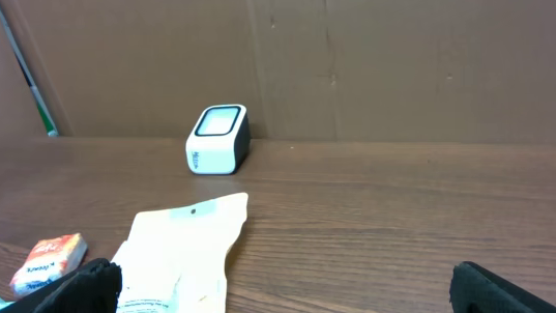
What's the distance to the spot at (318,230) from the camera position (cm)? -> Maybe 40.8 cm.
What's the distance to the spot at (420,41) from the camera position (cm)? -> Maybe 52.2 cm.
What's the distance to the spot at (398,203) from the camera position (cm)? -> Maybe 43.2 cm.
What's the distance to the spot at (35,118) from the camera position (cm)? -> Maybe 102.3 cm.
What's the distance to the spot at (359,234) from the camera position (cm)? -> Maybe 38.9 cm.
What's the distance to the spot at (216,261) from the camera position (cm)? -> Maybe 35.0 cm.
